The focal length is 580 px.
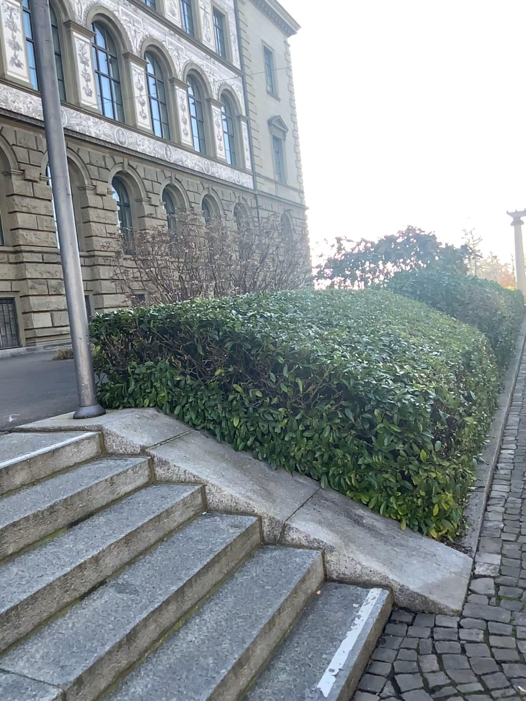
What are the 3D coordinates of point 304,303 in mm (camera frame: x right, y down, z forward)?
(339, -311, 4660)

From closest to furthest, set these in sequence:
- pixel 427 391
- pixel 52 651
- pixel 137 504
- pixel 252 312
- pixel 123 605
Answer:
pixel 52 651, pixel 123 605, pixel 137 504, pixel 427 391, pixel 252 312

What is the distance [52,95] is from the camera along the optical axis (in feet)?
12.3

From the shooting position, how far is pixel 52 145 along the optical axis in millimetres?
3715

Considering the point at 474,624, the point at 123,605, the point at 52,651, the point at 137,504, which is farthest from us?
the point at 137,504

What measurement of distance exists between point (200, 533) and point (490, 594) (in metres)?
1.45

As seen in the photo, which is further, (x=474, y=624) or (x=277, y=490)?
(x=277, y=490)

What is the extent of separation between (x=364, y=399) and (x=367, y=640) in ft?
4.57

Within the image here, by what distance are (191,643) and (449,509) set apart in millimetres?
1735

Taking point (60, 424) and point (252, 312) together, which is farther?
point (252, 312)

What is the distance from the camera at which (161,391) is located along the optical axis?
156 inches

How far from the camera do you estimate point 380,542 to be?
3086 mm

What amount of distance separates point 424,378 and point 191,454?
5.20 feet

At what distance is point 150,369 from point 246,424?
0.83 m

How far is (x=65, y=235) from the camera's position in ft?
12.3

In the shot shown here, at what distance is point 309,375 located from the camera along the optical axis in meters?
3.59

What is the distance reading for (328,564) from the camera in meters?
2.88

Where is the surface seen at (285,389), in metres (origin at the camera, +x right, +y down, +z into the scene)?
(0.14, 0.28, 3.60)

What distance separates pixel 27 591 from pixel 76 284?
7.13 feet

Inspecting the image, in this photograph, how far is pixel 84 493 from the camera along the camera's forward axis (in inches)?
111

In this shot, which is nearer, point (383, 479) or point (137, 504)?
point (137, 504)

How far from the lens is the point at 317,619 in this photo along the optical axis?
256cm

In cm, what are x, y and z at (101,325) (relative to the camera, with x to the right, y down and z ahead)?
(-117, -12, 423)
